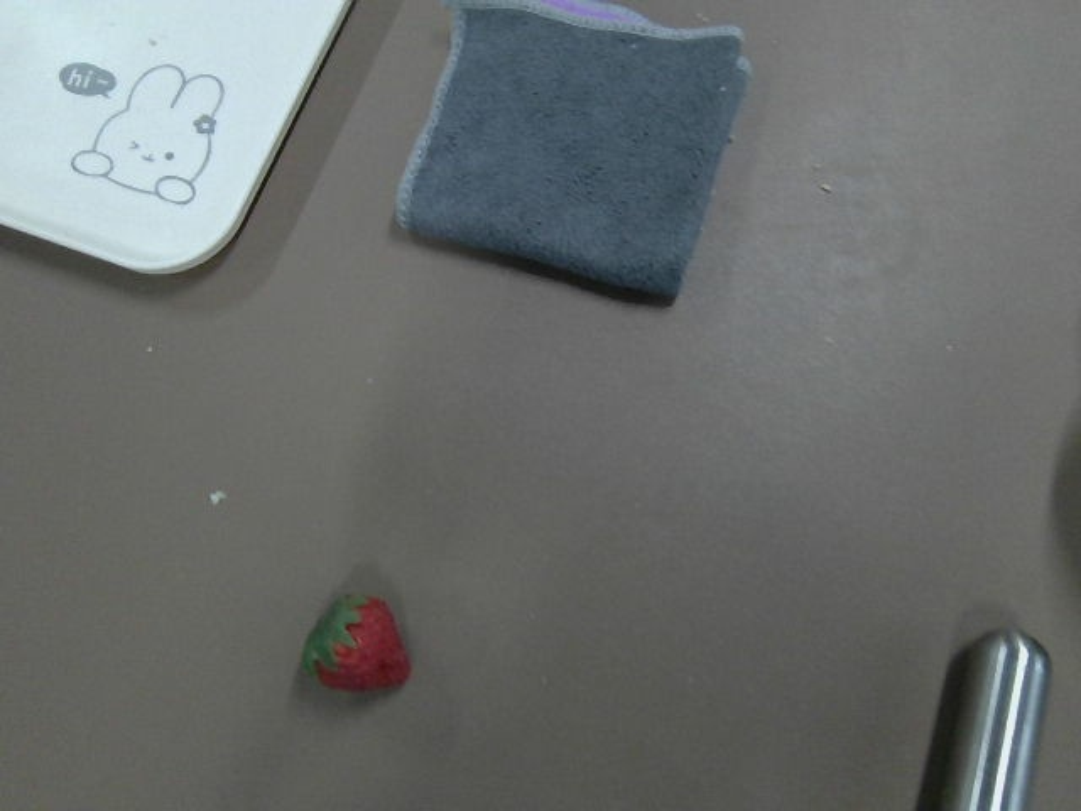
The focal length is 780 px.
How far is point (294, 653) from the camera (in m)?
0.285
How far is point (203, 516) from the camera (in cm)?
29.9
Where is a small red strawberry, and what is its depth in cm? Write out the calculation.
Location: (355, 651)
Opposite edges: (306, 642), (401, 642)
Size in the image = 401 − 306 = 95 px
Actual size ≈ 3.2 cm
Distance from the camera = focal length × actual size ÷ size in the image = 780 × 3.2 ÷ 95 = 26.3 cm
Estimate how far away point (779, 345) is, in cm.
30.9
